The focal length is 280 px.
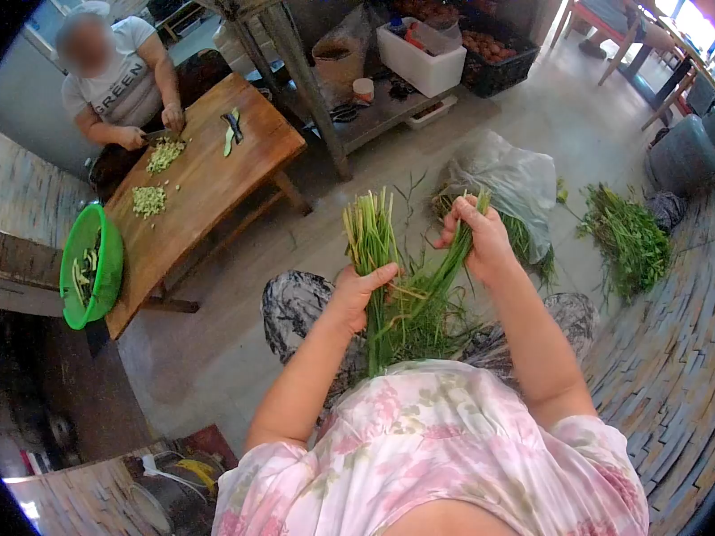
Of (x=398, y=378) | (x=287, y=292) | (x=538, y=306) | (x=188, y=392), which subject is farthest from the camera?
(x=188, y=392)

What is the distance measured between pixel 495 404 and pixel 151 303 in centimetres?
107.9

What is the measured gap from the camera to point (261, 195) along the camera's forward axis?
0.689 m

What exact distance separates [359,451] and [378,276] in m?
0.219

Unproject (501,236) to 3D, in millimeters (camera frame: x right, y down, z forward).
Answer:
(176, -39, 303)

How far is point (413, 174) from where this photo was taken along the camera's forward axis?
919mm

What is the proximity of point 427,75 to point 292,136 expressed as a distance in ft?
1.819

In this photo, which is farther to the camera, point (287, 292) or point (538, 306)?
point (287, 292)

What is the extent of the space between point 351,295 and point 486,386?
0.690ft

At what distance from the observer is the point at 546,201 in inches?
29.44

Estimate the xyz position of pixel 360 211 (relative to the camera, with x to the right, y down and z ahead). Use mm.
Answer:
(4, -72, 344)

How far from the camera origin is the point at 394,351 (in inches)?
31.38

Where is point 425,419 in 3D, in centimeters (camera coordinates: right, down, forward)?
(7.9, 17.8, 28.0)

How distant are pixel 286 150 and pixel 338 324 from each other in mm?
458

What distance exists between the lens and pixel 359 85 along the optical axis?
0.786 meters

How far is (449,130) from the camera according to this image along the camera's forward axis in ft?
2.875

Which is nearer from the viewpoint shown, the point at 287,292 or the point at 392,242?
the point at 392,242

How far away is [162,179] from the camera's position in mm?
674

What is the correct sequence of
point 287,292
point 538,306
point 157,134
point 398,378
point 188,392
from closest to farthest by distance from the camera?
point 538,306 < point 398,378 < point 287,292 < point 157,134 < point 188,392

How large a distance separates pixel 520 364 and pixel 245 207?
72.0cm

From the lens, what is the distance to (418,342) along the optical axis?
2.663 feet

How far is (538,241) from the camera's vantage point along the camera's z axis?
739 mm

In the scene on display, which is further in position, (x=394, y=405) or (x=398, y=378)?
(x=398, y=378)
